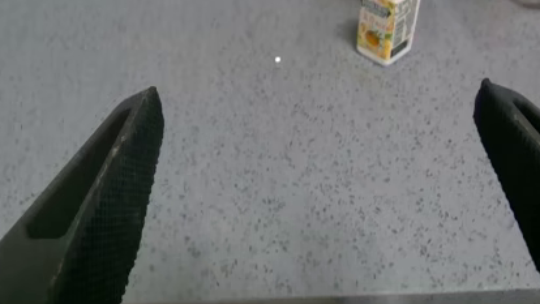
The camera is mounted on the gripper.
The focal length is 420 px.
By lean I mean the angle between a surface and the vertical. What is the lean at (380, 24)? 1°.
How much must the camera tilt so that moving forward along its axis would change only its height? 40°.
